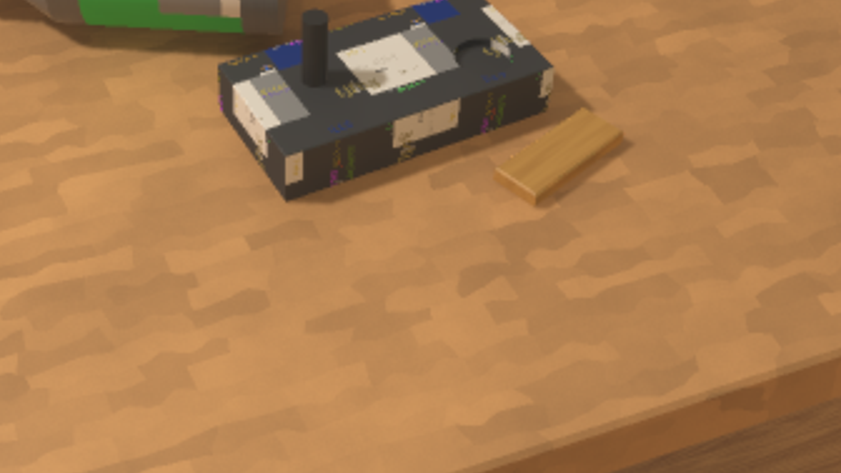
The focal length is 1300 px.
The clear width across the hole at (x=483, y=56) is 2.3 cm.
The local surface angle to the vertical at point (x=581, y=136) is 90°.
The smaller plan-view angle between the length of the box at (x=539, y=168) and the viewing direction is 40°.
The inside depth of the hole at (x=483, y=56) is 0.4 cm.
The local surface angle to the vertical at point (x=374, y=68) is 90°.
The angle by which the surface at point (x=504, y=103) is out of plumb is 0°.
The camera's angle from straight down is 44°.
